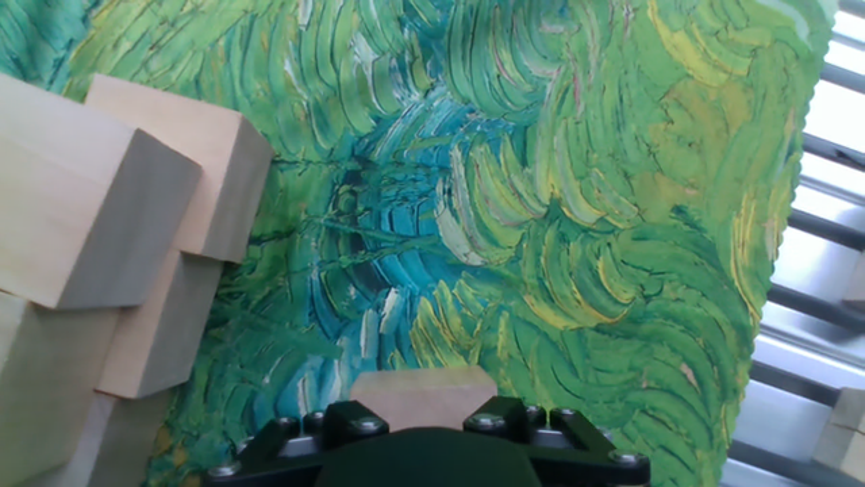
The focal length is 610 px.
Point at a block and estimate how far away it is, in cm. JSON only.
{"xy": [97, 187], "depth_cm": 17.8}
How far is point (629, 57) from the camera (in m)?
0.312
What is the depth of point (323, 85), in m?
0.301
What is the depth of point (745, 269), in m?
0.305
